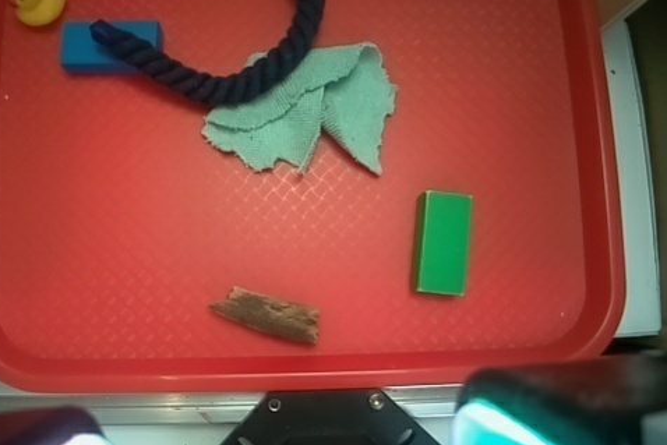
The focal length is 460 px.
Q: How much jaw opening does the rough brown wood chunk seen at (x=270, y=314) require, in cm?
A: about 2.2 cm
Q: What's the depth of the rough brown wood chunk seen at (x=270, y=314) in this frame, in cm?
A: about 27.1 cm
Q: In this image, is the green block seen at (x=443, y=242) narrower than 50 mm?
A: yes
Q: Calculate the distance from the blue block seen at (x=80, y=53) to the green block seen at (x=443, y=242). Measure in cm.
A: about 25.2 cm
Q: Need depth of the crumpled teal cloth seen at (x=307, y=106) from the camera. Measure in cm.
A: about 28.2 cm
